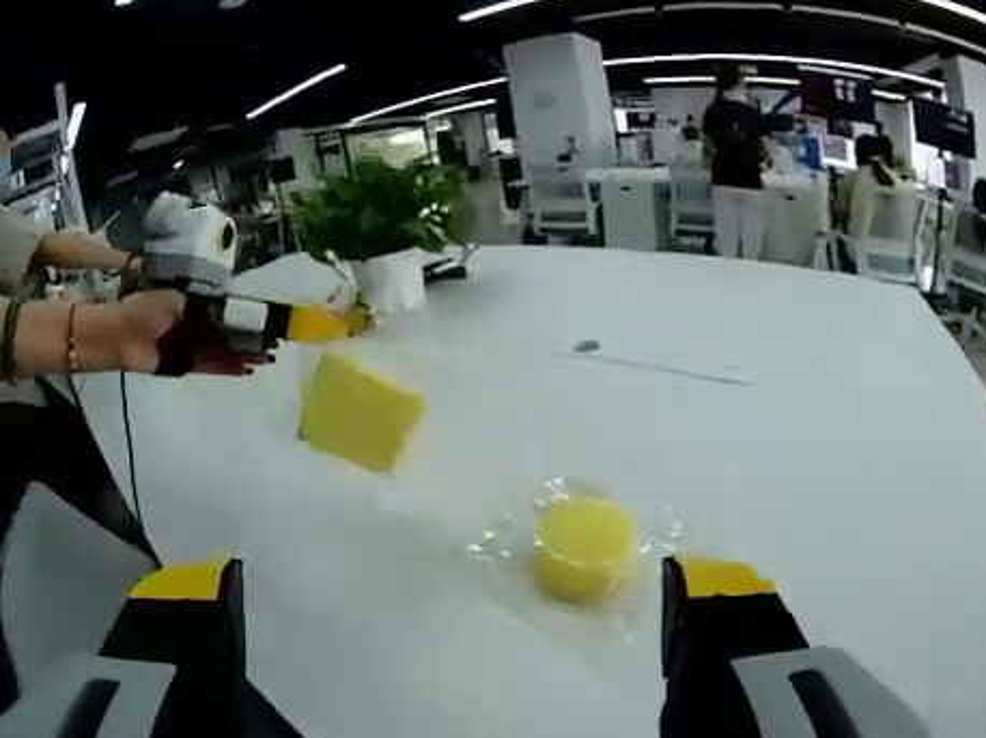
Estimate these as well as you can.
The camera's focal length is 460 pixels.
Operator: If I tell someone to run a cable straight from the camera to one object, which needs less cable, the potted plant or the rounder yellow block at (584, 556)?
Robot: the rounder yellow block
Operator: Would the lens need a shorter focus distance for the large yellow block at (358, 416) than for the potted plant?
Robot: yes
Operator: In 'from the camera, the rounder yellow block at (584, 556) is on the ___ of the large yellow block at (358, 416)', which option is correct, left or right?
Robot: right
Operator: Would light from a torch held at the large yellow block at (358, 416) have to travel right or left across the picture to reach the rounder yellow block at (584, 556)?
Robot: right
